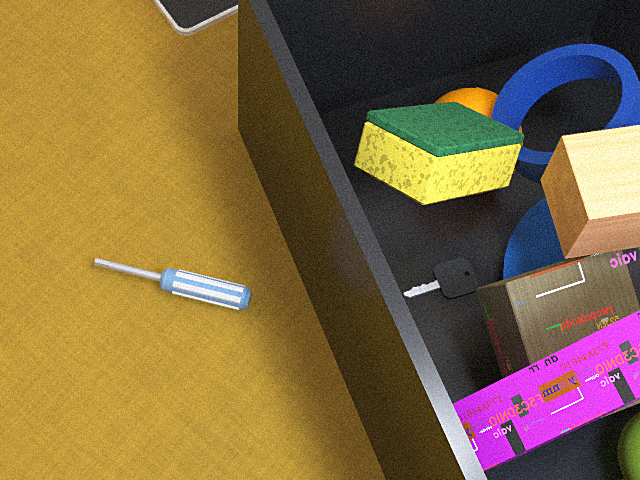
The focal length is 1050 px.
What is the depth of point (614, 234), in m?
0.60
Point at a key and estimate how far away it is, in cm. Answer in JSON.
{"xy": [449, 280], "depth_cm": 72.6}
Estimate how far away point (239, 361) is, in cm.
69.7
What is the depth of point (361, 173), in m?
0.76
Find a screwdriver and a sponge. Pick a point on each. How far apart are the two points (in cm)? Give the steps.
Screwdriver: at (190, 285), depth ≈ 70.1 cm
Sponge: at (437, 151), depth ≈ 58.9 cm
Offset across the image ≈ 17.2 cm
Depth offset = 70.1 − 58.9 = 11.2 cm
Distance = √(offset across the image² + depth offset²) = √(17.2² + 11.2²) = 20.5 cm
